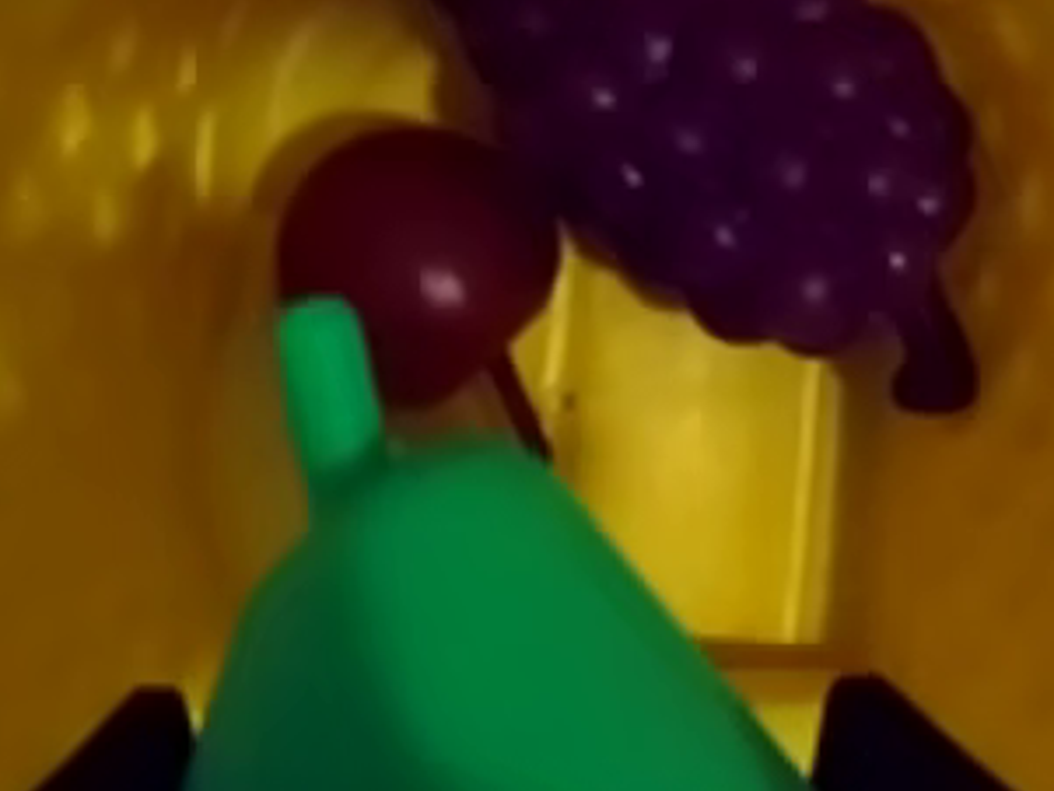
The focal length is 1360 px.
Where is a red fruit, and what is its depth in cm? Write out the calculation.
Pixel: (414, 260)
Opposite edges: (325, 158), (505, 344)
Apparent size = sqrt((505 - 325)^2 + (344 - 158)^2) = 259 px
Actual size: about 4.5 cm
Depth = focal length * actual size / apparent size = 1360 * 4.5 / 259 = 23.6 cm
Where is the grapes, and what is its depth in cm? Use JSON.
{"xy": [702, 92], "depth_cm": 22.3}
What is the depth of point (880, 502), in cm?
25.5
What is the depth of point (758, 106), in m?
0.22
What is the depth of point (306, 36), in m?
0.25
